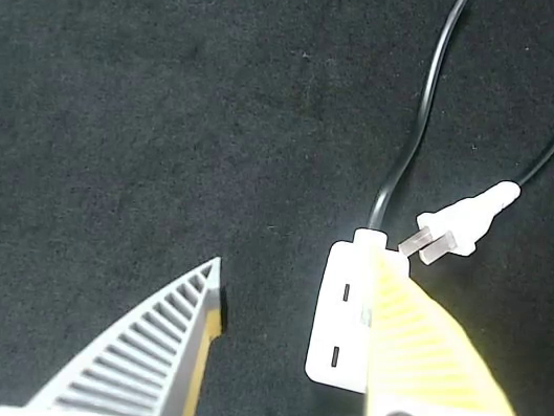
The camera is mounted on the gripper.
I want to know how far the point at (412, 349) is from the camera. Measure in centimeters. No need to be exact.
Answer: 10 centimeters.
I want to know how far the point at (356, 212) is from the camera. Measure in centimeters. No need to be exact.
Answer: 19 centimeters.
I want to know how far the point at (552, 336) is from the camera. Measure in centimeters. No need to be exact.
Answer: 18 centimeters.
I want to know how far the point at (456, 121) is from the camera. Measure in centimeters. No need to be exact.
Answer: 21 centimeters.
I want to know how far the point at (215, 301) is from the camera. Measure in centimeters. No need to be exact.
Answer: 11 centimeters.
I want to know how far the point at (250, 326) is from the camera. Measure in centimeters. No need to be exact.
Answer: 18 centimeters.
